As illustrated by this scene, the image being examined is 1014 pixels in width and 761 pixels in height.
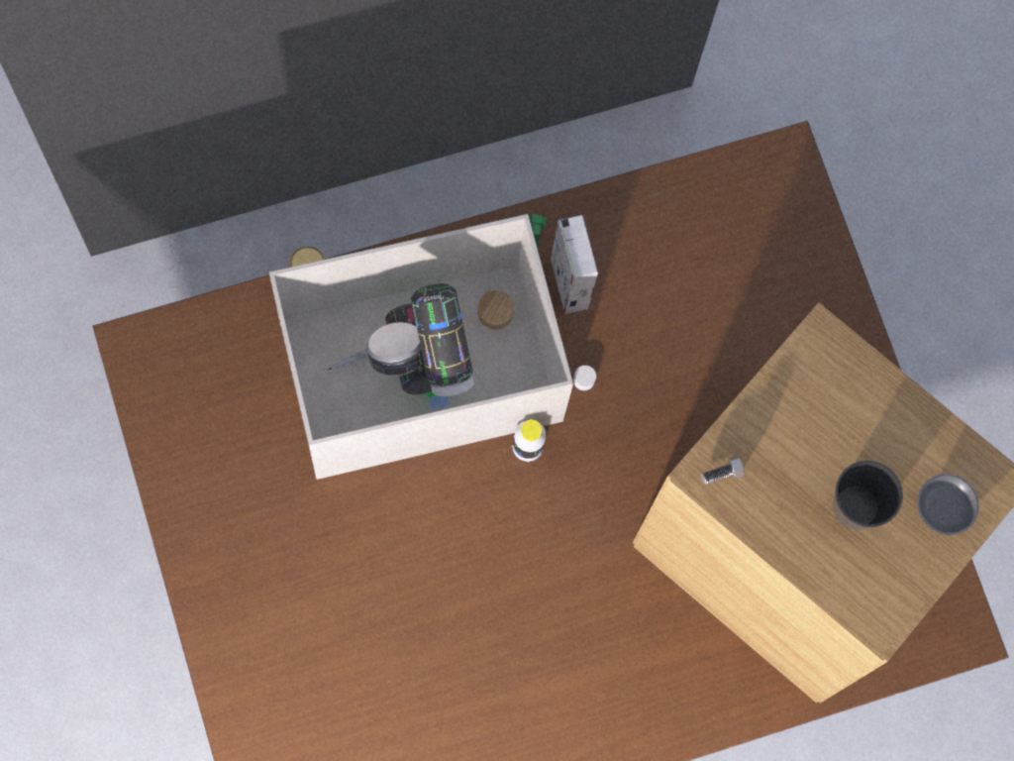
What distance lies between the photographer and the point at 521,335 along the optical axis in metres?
3.243

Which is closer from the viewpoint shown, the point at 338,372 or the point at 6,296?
the point at 338,372

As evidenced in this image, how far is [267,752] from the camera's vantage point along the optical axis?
3.068 metres

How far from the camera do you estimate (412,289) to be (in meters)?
3.254

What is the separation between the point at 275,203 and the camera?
3969 mm

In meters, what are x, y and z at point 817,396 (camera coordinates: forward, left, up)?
(2.758, -0.403, -0.021)

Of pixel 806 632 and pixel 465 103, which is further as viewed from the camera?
pixel 465 103

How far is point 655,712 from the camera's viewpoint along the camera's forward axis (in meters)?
3.105

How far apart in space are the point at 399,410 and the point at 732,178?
0.640m

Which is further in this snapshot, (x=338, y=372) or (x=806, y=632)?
(x=338, y=372)

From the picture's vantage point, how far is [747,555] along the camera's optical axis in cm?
273.9

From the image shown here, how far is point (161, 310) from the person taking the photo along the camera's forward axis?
127.26 inches

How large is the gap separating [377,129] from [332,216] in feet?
0.854

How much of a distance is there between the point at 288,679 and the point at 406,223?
1.148m

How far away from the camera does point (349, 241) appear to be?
396.1 cm

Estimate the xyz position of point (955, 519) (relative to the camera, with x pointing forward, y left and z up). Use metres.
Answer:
(2.719, -0.573, -0.178)

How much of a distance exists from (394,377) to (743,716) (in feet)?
2.375

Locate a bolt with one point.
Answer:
[537, 226]
